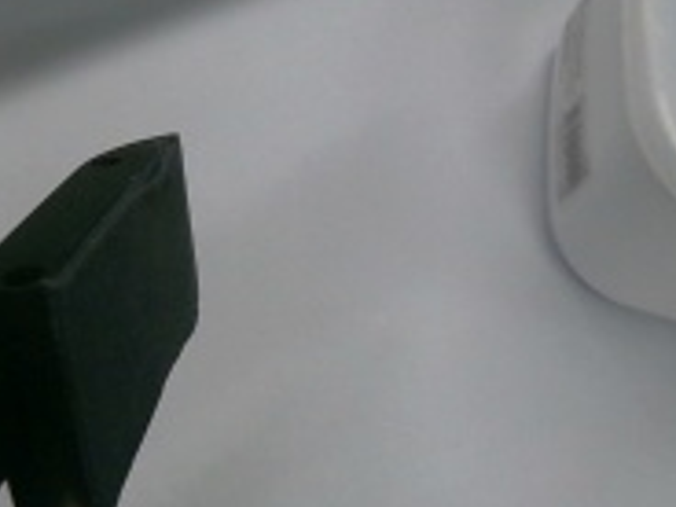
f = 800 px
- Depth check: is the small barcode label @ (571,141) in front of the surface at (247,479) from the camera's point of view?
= Nope
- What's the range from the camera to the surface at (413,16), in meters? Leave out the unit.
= 0.242
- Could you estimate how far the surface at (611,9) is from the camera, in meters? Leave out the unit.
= 0.192
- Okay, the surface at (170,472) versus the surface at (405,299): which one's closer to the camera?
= surface at (170,472)
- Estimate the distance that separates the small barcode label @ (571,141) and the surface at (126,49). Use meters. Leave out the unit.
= 0.120
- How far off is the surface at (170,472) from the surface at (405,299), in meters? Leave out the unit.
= 0.069
